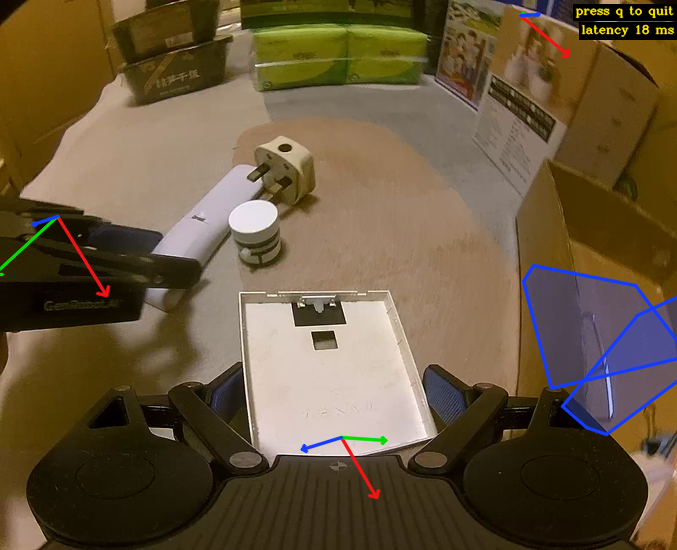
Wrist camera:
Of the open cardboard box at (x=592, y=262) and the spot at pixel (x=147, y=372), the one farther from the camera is the open cardboard box at (x=592, y=262).
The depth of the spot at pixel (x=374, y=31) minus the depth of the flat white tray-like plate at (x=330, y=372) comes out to 20.2 cm.
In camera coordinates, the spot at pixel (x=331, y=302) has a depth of 15.8 cm.
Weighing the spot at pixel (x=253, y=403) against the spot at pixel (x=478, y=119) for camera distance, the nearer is the spot at pixel (x=253, y=403).
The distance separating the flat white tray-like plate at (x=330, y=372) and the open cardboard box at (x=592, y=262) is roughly 25.3 cm.
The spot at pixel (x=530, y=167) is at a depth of 24.2 cm.
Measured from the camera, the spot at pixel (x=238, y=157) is 27.5 cm away.
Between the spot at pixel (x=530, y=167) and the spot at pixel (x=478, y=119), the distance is 10.3 cm.
